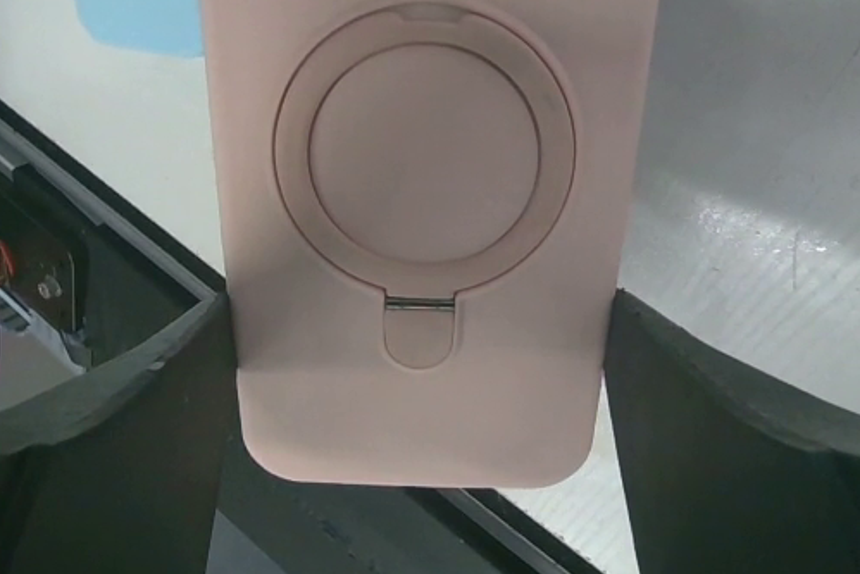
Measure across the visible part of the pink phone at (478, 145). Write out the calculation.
Physical span ≈ 7.9 cm
Opposite edges: (216, 145), (635, 145)
Span in pixels = 635 − 216 = 419 px
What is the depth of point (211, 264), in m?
0.304
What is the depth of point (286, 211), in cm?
13.1
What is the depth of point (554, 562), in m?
0.260
